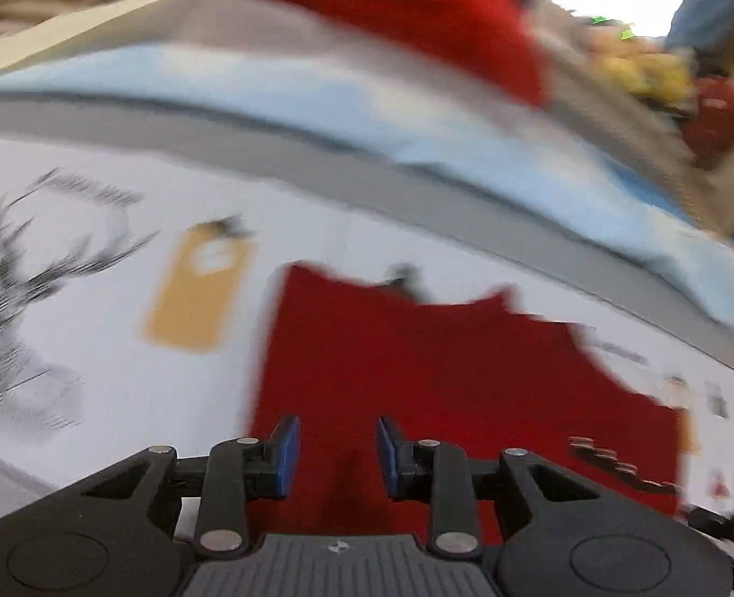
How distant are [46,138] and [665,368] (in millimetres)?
850

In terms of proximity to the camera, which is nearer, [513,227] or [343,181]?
[343,181]

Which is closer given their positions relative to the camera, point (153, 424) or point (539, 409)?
point (153, 424)

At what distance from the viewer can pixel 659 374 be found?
17.37 inches

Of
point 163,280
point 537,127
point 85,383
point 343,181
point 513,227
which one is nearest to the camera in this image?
point 85,383

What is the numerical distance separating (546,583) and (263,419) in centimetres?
21.2

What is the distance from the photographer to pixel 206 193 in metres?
0.349

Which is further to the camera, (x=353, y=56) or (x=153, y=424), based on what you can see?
(x=353, y=56)

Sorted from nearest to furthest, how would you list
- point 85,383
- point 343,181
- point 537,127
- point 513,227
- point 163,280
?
point 85,383, point 163,280, point 343,181, point 513,227, point 537,127

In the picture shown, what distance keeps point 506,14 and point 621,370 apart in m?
0.523

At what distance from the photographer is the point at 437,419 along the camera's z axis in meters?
0.275

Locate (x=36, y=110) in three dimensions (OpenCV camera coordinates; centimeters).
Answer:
(-41.3, -25.3, 34.1)

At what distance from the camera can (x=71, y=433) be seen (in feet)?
0.655

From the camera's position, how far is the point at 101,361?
234 mm

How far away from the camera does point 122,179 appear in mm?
326

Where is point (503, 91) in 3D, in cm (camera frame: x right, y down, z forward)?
(21.5, -32.4, 54.6)

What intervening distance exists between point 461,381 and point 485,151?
380mm

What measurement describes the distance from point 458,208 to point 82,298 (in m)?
0.403

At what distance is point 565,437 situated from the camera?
0.981 feet

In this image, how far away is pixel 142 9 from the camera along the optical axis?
37.4 centimetres

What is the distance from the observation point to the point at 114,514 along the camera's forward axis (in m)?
0.056

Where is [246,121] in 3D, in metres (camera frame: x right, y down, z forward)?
(-0.139, -0.212, 0.429)

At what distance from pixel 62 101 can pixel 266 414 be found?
485 mm
